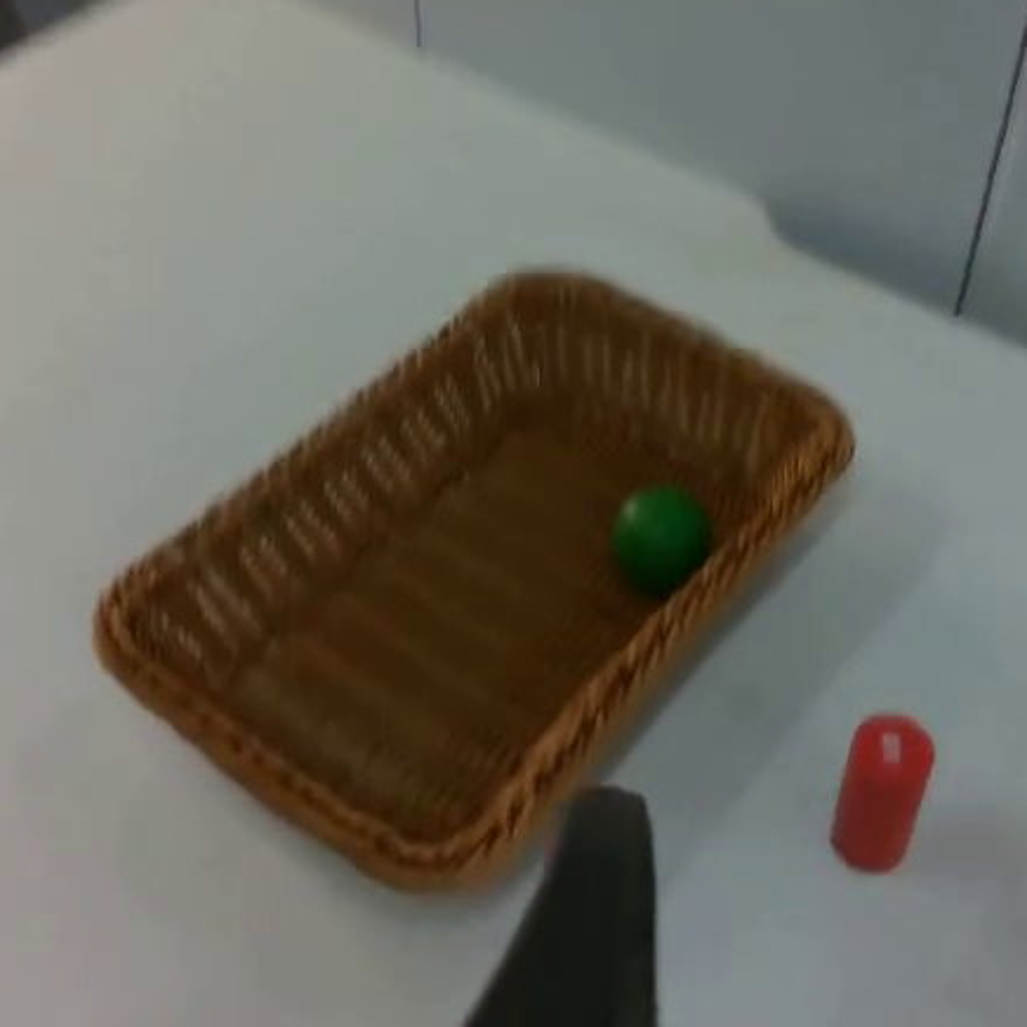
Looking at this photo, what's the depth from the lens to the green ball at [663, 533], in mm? 602 millimeters.
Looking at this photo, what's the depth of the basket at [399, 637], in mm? 615 millimeters.
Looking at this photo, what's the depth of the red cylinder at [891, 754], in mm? 509 millimeters.
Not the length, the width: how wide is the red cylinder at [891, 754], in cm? 2.7 centimeters.
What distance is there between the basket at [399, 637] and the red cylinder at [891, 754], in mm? 215 millimeters.
